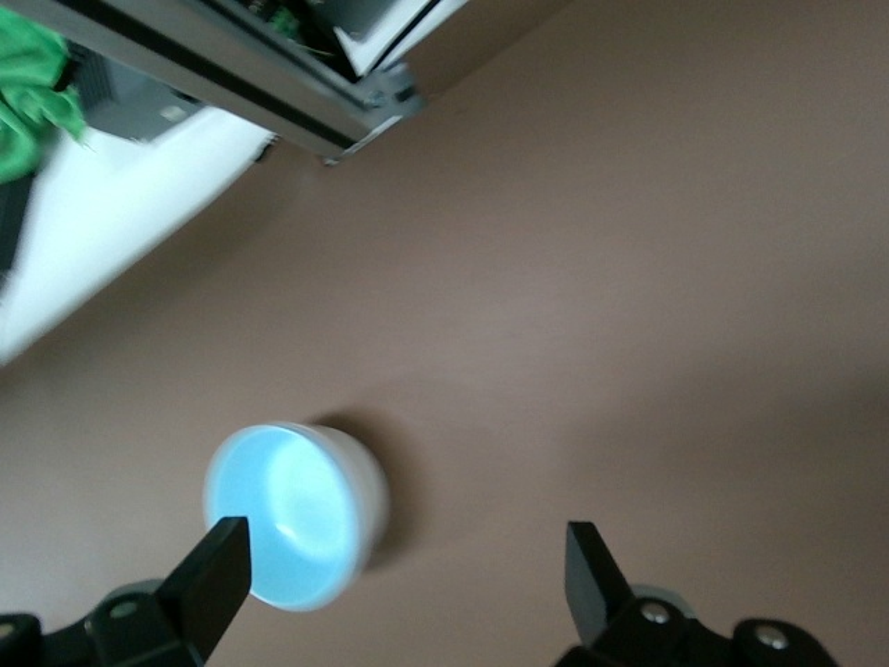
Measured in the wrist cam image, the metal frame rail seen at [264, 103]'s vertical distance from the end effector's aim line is 17.0 centimeters up.
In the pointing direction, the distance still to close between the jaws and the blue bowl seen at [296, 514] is 22.1 centimeters.
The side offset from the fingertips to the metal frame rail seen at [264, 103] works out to 8.7 centimeters to the left.
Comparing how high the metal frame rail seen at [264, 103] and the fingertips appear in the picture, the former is higher.
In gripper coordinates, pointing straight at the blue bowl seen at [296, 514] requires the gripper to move down.
